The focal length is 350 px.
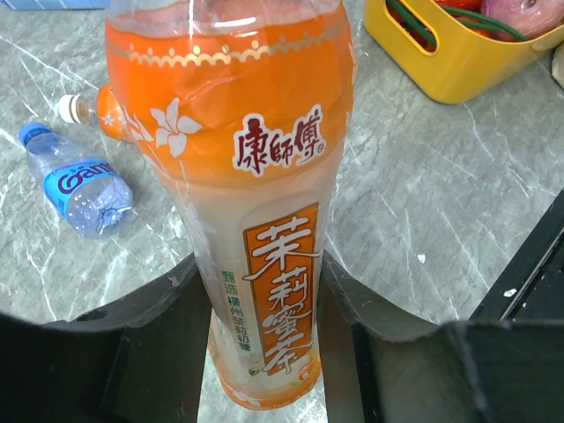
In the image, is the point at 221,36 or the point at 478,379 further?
the point at 221,36

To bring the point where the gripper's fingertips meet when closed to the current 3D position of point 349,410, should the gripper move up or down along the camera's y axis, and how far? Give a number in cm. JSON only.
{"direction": "down", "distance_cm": 2.7}

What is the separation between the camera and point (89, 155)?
1.268 ft

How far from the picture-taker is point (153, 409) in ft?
0.257

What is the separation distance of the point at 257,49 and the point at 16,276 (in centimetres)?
41.2

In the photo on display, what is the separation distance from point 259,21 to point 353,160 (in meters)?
0.346

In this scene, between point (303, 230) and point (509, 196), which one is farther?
point (509, 196)

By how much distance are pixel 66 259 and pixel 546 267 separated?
0.510m

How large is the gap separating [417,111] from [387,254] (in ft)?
0.594

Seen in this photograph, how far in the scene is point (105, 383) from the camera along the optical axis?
58mm

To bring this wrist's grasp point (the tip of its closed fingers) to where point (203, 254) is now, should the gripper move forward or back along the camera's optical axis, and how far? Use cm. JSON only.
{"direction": "back", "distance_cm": 4.8}

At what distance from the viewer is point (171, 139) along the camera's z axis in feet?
0.229

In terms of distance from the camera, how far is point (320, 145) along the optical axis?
7.6 cm

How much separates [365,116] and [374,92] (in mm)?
36

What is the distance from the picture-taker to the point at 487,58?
0.323 m

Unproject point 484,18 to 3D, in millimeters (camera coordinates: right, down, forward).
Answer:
(204, -196, 342)

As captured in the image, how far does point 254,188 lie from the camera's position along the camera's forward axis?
0.249ft

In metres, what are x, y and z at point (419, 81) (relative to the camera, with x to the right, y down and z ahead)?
(0.165, -0.157, 0.407)

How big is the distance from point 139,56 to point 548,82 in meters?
0.530

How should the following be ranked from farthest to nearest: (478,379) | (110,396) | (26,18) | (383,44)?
(26,18)
(383,44)
(110,396)
(478,379)

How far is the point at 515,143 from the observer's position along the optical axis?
0.404 m

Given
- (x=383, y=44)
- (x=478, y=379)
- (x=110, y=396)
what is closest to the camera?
(x=478, y=379)

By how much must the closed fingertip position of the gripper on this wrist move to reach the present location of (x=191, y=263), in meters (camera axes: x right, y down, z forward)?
(-0.025, -0.001, -0.031)

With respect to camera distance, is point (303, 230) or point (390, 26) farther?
point (390, 26)

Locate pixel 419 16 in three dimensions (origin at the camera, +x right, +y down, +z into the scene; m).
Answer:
(0.137, -0.195, 0.337)

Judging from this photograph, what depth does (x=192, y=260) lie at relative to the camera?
12.2cm

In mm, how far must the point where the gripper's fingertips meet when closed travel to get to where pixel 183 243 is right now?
239
